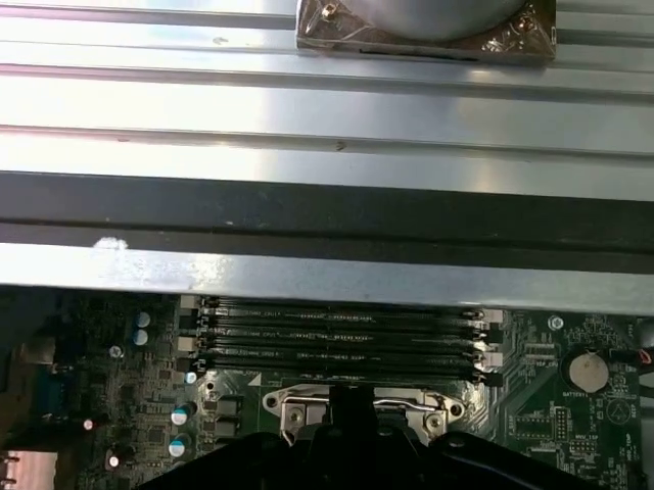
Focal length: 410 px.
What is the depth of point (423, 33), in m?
0.24
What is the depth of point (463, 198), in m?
0.07
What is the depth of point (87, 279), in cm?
6.5
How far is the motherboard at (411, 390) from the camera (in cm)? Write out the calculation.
Real span ≈ 30.4 cm
Edges: (30, 390), (638, 390)
Span in the image = 638 - 30 = 608 px
Distance from the camera = focal length × real span / span in the image = 410 × 30.4 / 608 = 20.5 cm
